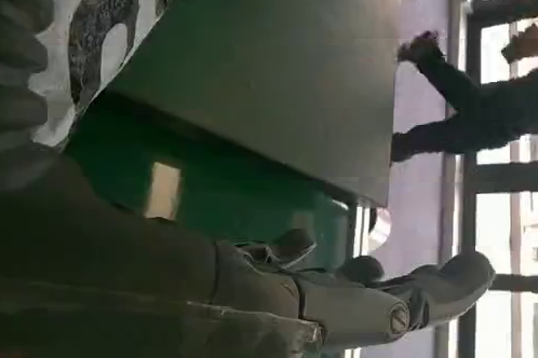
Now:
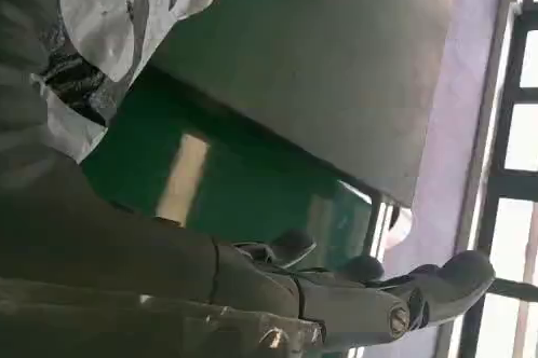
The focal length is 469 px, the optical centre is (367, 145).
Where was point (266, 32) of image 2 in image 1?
[217, 45]
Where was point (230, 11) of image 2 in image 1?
[177, 26]
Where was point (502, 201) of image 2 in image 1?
[480, 197]
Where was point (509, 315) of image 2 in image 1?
[502, 310]
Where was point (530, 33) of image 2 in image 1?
[484, 31]
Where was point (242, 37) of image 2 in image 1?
[193, 51]
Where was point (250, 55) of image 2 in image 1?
[203, 69]
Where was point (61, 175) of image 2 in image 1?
on the gripper
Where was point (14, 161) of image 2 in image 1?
on the gripper
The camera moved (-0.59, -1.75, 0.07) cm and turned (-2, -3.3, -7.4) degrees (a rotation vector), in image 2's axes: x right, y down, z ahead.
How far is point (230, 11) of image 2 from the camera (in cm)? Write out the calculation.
Match in image 1: (177, 26)
Lens distortion: small
Corrected for the turn = (177, 26) rotated by (2, 3.3, 7.4) degrees = (224, -11)
Disparity in y = -11 − 11 = -22 px
Pixels from centre = -11 − 145 = -156 px
Depth = (focal length × move down − pixels from centre × move ahead) ÷ disparity = (469 × (-1.75) − (-156) × 0.07) ÷ (-22) = (-820.75 − (-10.92)) ÷ (-22) = -809.83 ÷ (-22) = 36.8 cm
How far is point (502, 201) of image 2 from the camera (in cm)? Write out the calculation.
Match in image 1: (480, 197)
Lens distortion: small
Corrected for the turn = (480, 197) rotated by (2, 3.3, 7.4) degrees = (502, 197)
Disparity in y = 197 − 201 = -4 px, too small to triangulate
Depth by eye ≈ 256.3 cm
